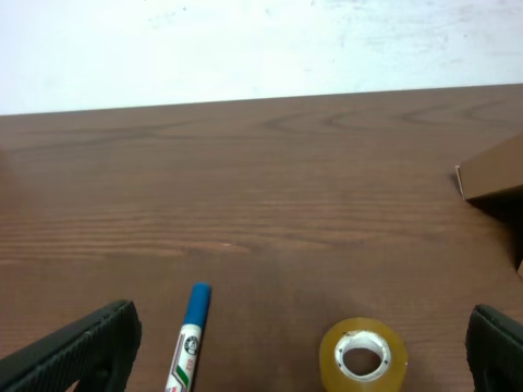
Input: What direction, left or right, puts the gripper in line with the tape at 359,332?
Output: Right
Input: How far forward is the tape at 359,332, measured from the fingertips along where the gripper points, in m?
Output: Approx. 0.103 metres
